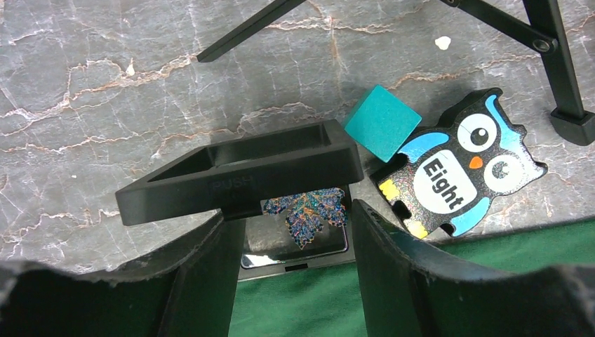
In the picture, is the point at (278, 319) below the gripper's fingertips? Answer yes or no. Yes
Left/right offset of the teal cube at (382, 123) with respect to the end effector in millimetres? Right: 37 millimetres
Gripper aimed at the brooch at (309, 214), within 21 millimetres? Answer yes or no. Yes
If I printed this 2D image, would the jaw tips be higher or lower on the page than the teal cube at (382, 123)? Lower
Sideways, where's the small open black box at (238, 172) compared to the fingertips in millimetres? Left: 15 millimetres
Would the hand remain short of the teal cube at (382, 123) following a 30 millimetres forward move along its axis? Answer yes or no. No
